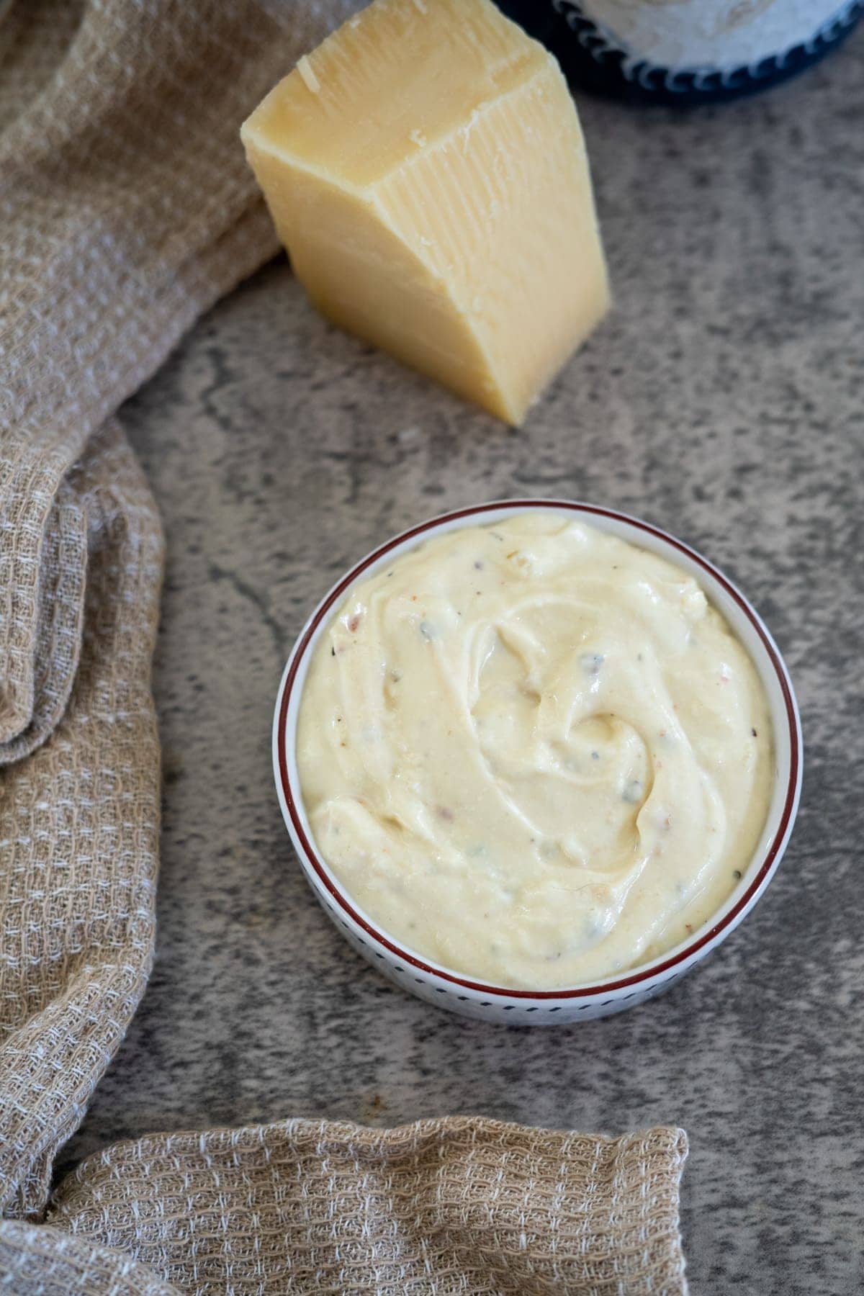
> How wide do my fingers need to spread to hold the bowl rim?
110 millimetres
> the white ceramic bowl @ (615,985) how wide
108 millimetres
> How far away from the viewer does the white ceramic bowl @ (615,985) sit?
388 millimetres
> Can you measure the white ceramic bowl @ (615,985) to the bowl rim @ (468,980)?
30 millimetres
